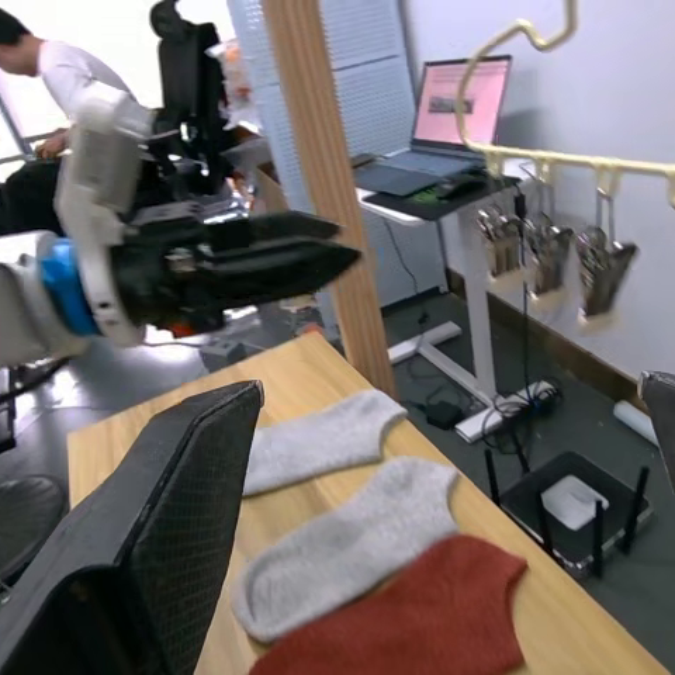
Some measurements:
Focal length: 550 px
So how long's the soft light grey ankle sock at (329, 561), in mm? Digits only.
188

